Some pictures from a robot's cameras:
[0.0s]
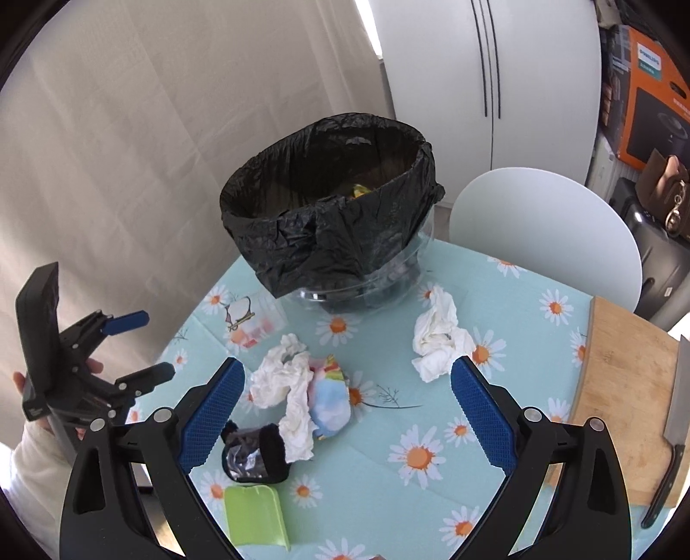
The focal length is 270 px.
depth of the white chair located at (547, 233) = 14 inches.
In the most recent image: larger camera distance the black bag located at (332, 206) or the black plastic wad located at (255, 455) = The black plastic wad.
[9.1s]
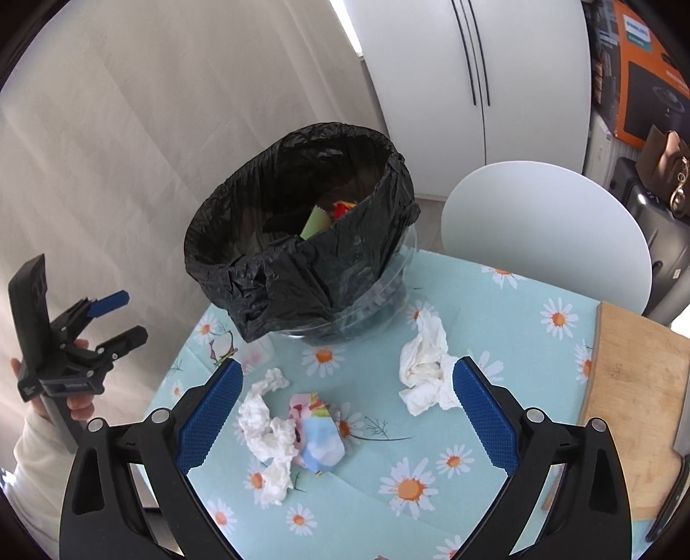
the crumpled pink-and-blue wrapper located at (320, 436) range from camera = 9 inches.
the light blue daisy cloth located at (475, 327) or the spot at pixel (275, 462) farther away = The light blue daisy cloth located at (475, 327).
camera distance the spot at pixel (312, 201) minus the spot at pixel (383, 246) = 8 inches.
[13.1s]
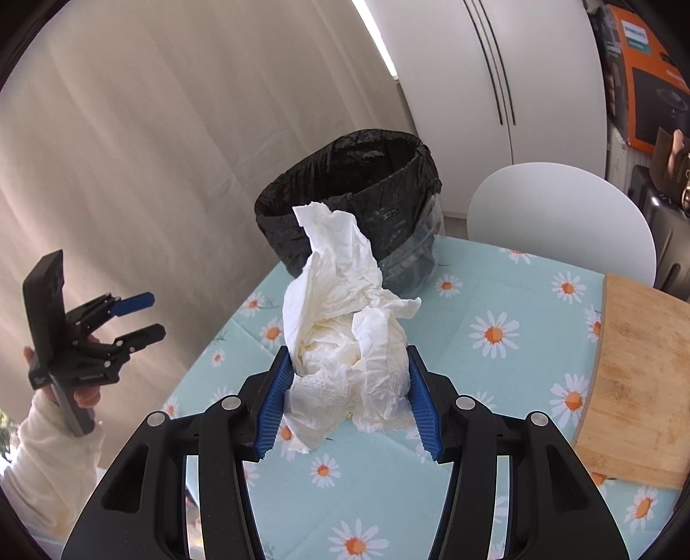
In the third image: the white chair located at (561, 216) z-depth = 13 inches.
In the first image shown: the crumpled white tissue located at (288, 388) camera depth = 10 inches.
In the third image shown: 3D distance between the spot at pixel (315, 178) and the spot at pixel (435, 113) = 42 inches.
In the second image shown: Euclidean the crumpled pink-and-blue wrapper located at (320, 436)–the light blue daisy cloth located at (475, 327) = 8 inches.
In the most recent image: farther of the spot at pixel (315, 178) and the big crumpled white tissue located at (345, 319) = The spot at pixel (315, 178).
